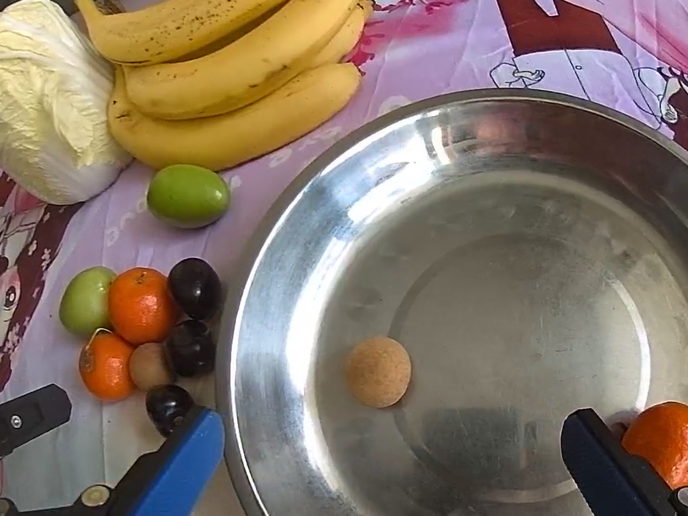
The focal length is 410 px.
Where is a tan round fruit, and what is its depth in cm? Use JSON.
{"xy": [379, 371], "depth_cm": 14.7}
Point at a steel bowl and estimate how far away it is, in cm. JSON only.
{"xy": [515, 141], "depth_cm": 18.1}
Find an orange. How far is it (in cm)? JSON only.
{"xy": [669, 440], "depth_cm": 11.1}
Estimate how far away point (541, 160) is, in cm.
18.3
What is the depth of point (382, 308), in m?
0.18
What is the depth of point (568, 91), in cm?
20.6
